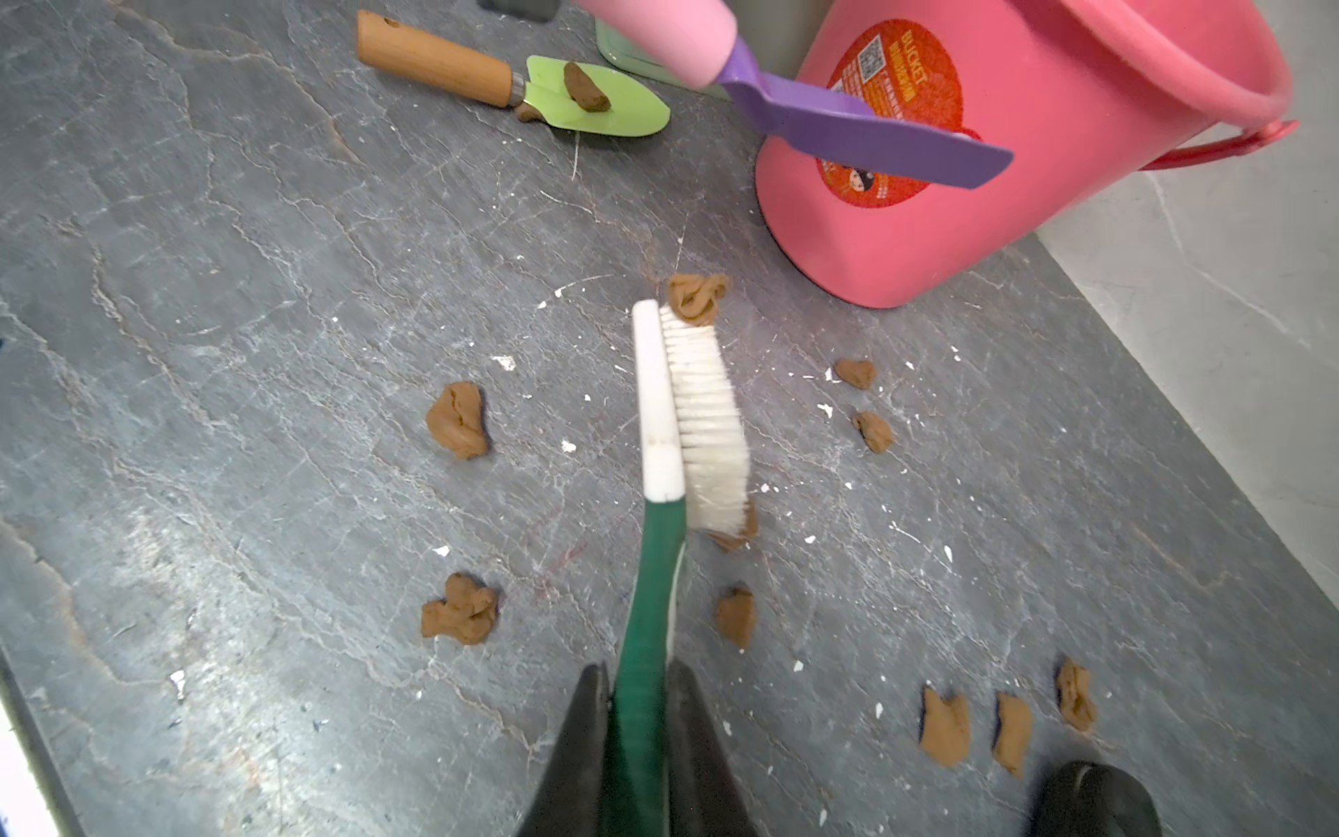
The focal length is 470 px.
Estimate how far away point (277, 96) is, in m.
0.248
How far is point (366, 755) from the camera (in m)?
0.172
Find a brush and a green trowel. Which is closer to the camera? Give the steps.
Brush: at (695, 406), depth ≈ 13.1 cm
Green trowel: at (636, 116), depth ≈ 32.3 cm
Comparison: 13.1 < 32.3
Closer to the camera: brush
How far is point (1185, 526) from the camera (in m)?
0.384
